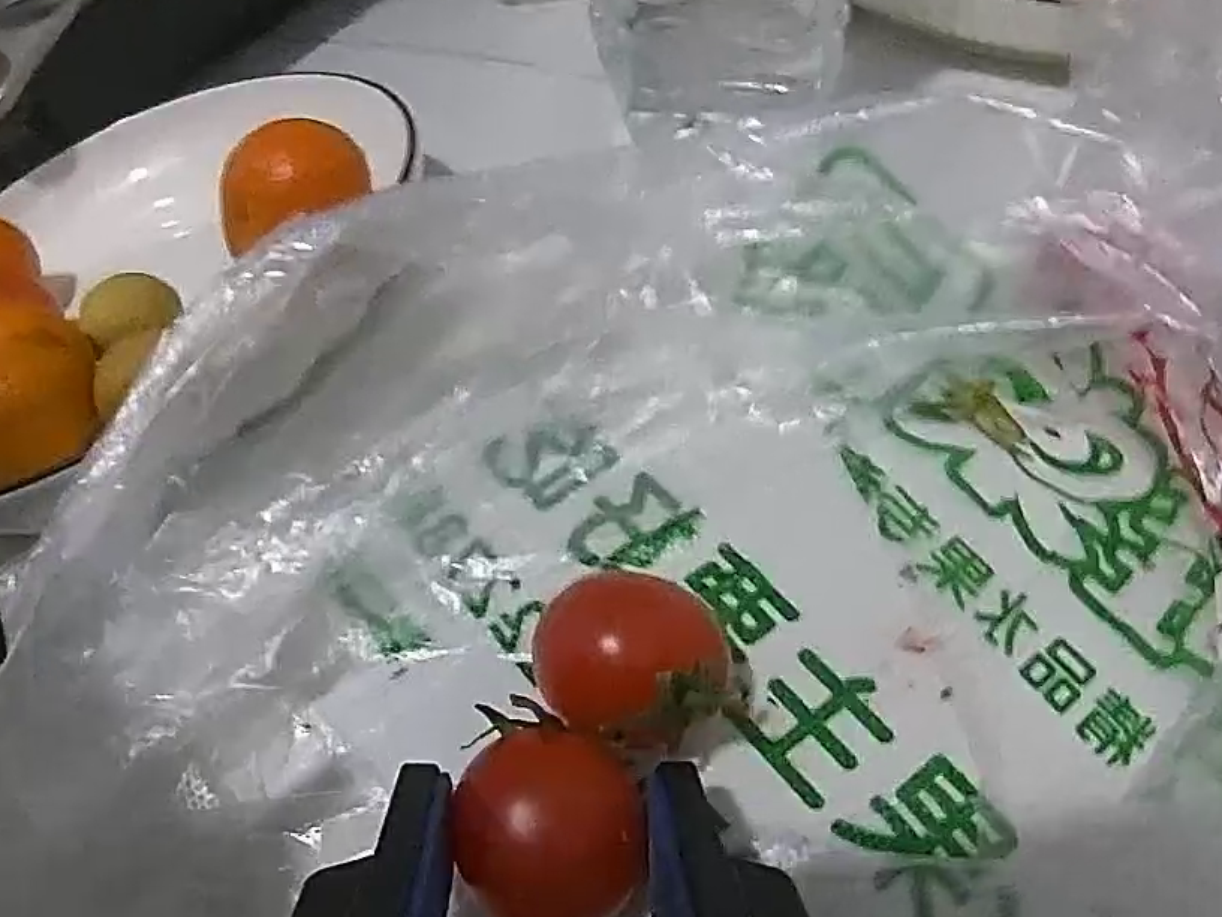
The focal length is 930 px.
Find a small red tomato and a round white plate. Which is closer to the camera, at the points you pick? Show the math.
Small red tomato: at (628, 652), depth ≈ 12.3 cm
Round white plate: at (128, 200), depth ≈ 26.4 cm
Compare the depths: 12.3 < 26.4
Answer: small red tomato
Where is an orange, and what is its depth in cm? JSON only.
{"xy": [295, 165], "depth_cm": 18.9}
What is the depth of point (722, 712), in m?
0.14
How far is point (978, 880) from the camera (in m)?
0.12
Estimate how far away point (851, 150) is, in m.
0.17
